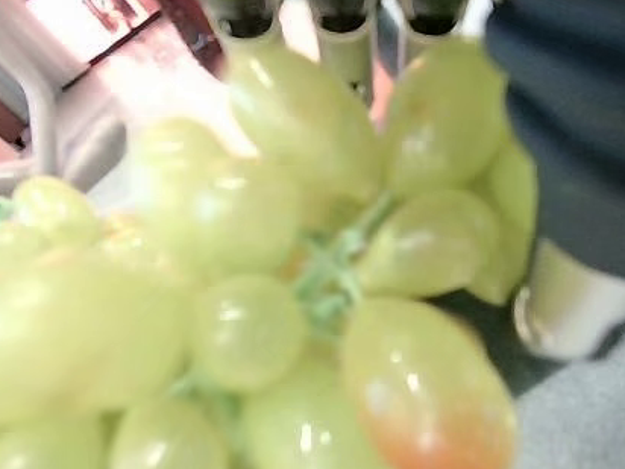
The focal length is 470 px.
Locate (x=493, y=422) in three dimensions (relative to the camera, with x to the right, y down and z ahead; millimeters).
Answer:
(28, 29, 70)

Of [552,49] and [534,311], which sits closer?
[552,49]

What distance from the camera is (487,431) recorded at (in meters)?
0.07

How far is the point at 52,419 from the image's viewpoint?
0.309 feet

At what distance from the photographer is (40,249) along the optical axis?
130 mm

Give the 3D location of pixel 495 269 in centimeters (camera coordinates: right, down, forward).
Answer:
(3.9, 0.7, 9.6)

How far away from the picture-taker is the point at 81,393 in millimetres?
91

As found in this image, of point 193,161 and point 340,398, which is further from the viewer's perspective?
point 193,161

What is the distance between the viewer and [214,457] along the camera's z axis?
0.09 metres

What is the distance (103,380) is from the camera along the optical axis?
90mm

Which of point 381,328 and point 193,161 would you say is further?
point 193,161

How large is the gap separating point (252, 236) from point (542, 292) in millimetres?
56

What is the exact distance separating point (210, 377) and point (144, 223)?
0.122 ft

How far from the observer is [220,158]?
0.11m

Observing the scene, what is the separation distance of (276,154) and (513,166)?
0.05 meters

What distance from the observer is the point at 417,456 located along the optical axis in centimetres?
6.9

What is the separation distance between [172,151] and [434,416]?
0.08m

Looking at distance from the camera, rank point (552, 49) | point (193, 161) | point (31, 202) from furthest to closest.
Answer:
1. point (31, 202)
2. point (193, 161)
3. point (552, 49)

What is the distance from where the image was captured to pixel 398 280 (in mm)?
90

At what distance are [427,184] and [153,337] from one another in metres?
0.06

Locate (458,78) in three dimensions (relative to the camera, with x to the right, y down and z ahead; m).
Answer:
(0.030, -0.032, 0.095)

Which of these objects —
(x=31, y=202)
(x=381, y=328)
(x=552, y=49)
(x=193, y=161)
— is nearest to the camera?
(x=552, y=49)

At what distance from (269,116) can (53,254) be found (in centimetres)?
4.7
